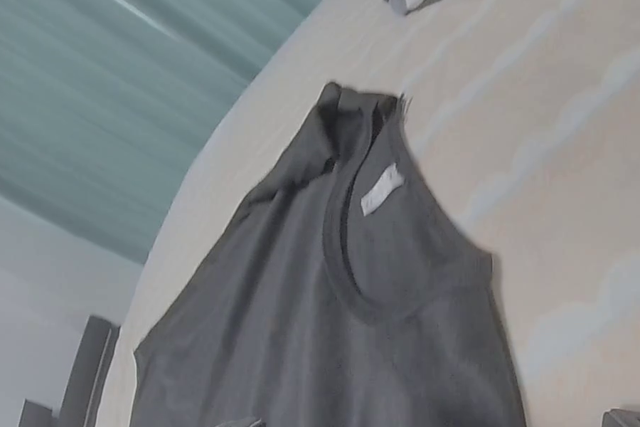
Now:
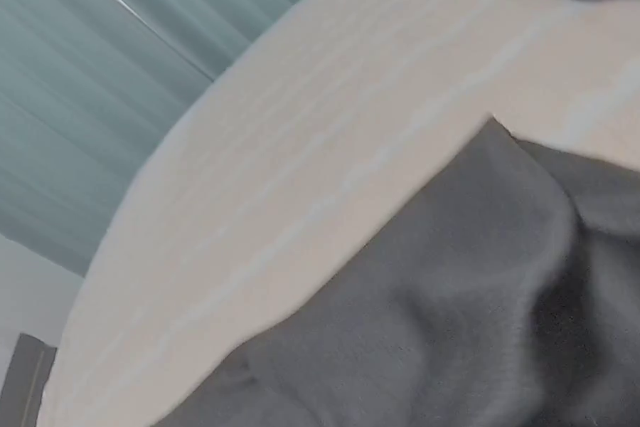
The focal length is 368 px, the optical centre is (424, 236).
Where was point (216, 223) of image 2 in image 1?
[245, 169]
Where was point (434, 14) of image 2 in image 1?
[355, 31]
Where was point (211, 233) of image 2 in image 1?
[242, 175]
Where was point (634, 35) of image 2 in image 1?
[405, 32]
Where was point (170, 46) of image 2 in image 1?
[207, 62]
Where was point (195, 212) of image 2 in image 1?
[234, 170]
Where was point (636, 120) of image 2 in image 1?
[384, 72]
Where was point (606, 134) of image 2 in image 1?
[374, 81]
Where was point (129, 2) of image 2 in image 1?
[169, 29]
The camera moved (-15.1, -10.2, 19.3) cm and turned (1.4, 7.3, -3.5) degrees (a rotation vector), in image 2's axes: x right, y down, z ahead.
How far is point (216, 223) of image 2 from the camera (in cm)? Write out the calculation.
In image 1: (245, 169)
Lens distortion: too large to triangulate
Depth ≈ 32.6 cm
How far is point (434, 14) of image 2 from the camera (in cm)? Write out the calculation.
In image 1: (355, 31)
Lens distortion: too large to triangulate
Depth ≈ 28.3 cm
